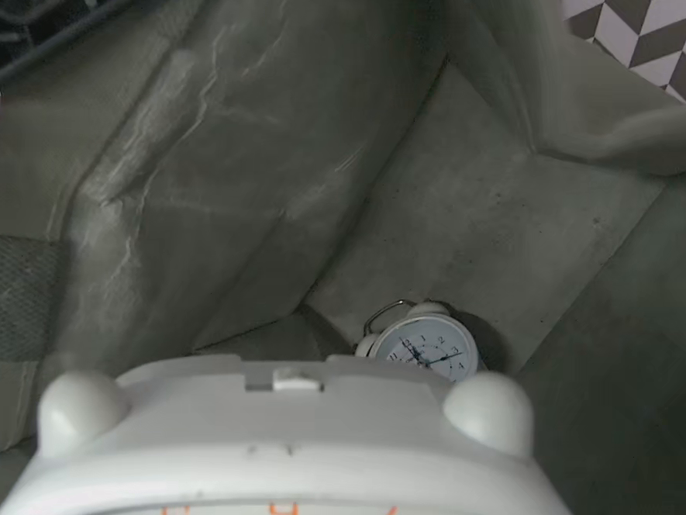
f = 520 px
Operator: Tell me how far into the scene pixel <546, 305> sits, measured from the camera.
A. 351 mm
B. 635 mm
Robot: A
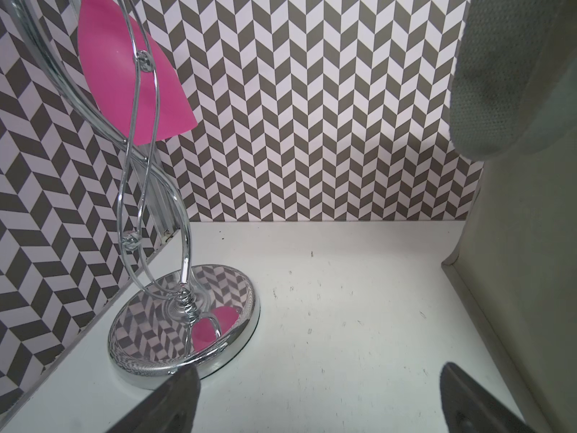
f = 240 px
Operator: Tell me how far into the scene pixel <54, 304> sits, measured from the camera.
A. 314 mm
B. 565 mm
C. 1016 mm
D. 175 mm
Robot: A
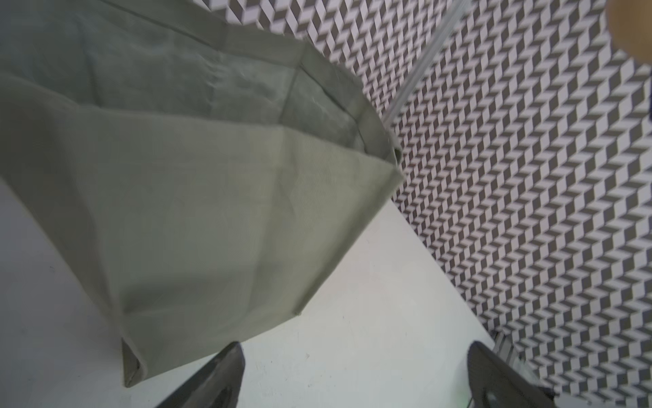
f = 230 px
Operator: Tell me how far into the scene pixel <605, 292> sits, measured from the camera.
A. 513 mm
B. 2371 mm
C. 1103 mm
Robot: A
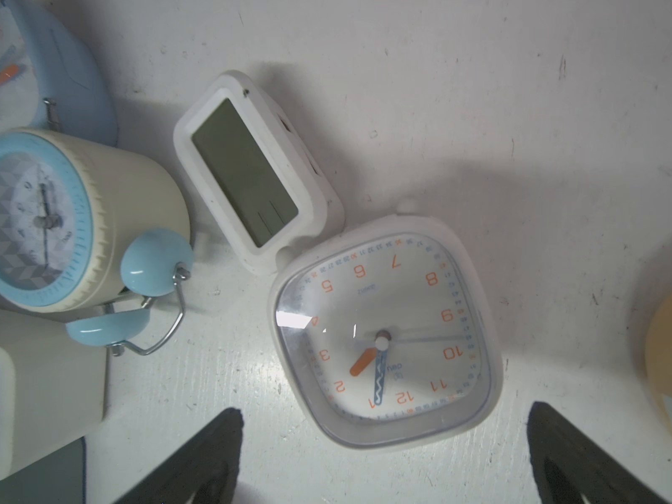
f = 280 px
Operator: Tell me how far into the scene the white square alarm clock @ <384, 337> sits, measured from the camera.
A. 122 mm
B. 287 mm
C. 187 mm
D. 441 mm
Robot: A
